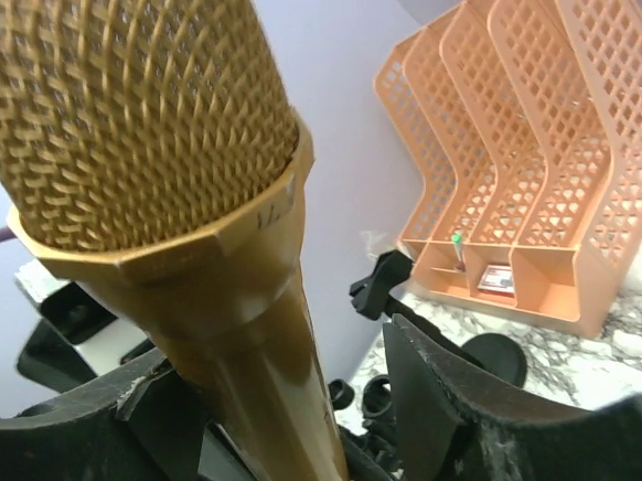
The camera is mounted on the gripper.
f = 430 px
Measured against the claw, the gold microphone located at (106, 74) lies left.
